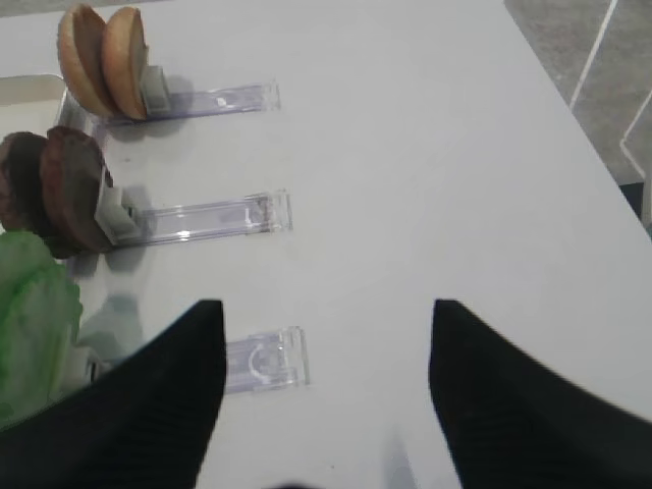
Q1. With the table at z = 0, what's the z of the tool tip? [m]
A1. 0.208

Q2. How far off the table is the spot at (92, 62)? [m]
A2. 0.074

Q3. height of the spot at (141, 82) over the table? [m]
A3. 0.045

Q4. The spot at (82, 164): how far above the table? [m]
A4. 0.070

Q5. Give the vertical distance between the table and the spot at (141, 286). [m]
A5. 0.000

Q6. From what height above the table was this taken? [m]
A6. 0.321

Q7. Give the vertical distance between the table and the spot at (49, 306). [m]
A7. 0.067

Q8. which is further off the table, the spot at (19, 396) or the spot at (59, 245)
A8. spot at (19, 396)

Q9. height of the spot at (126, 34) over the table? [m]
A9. 0.089

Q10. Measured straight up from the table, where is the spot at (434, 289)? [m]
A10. 0.000

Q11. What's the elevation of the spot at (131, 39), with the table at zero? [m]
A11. 0.085

